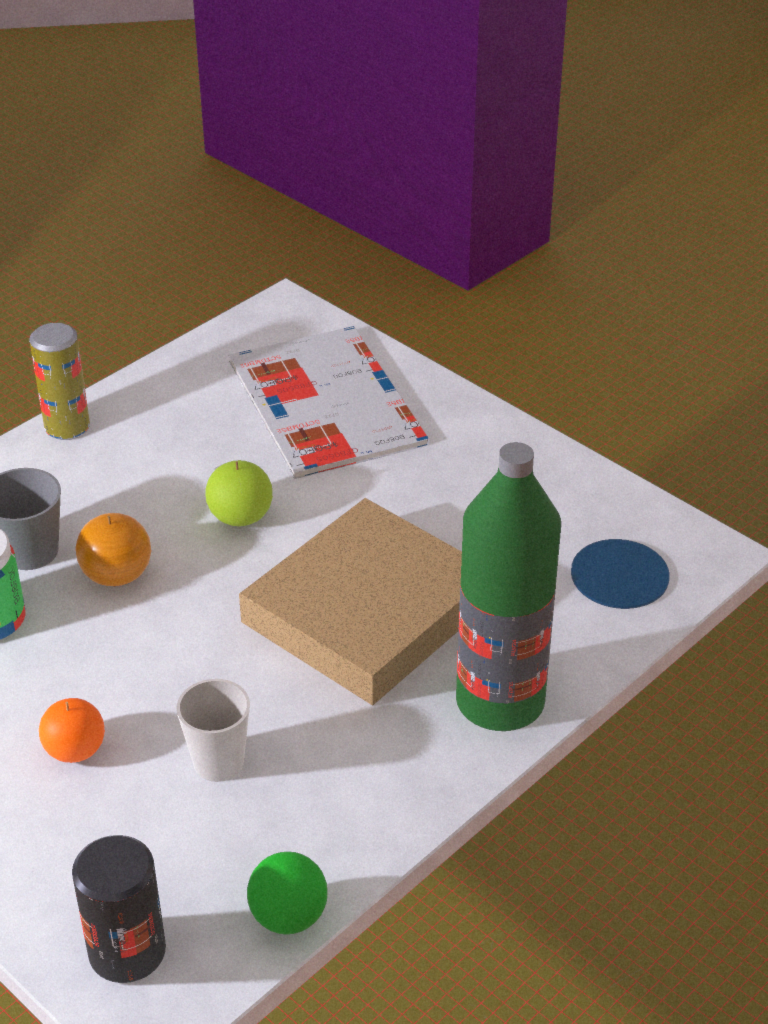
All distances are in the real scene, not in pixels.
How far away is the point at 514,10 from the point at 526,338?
603 millimetres

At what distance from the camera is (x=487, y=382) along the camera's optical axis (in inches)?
124.25

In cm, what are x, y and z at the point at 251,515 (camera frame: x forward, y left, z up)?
(184.0, 14.3, -0.4)

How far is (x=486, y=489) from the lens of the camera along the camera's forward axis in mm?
1505

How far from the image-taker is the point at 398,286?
3.394 metres

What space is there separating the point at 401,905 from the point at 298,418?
707mm

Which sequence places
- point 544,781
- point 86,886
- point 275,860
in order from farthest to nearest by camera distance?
point 544,781
point 275,860
point 86,886

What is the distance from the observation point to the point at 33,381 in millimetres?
3159

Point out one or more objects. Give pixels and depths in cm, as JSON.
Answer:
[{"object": "book", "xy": [327, 402], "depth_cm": 202.3}, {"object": "cup", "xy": [214, 715], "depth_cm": 161.3}]

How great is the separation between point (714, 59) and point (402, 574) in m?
2.756

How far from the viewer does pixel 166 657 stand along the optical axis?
1723 mm

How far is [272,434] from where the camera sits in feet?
6.517

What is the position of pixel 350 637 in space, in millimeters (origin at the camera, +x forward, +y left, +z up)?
(1685, 33, -124)

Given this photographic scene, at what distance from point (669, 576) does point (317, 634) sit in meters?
0.390

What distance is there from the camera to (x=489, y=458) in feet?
6.432

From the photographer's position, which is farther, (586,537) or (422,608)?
(586,537)

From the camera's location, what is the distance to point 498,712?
1.632 m

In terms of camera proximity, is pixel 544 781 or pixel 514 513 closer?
pixel 514 513
